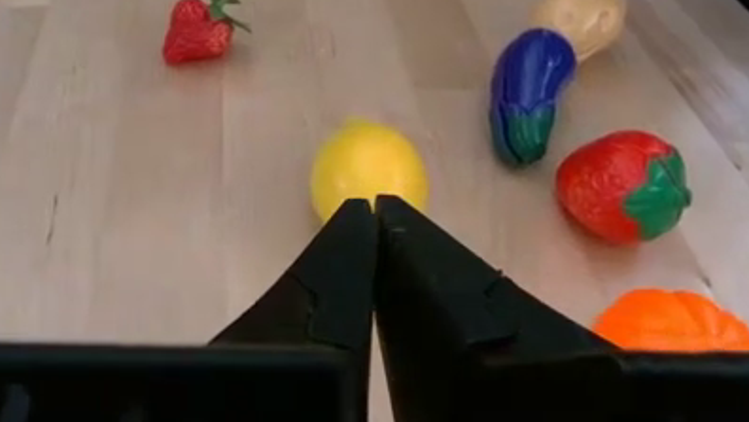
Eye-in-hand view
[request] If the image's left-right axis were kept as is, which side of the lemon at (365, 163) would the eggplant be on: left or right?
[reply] Right
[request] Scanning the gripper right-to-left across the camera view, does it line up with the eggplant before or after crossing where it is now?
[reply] Before
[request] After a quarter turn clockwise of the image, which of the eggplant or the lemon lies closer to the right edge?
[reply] The eggplant
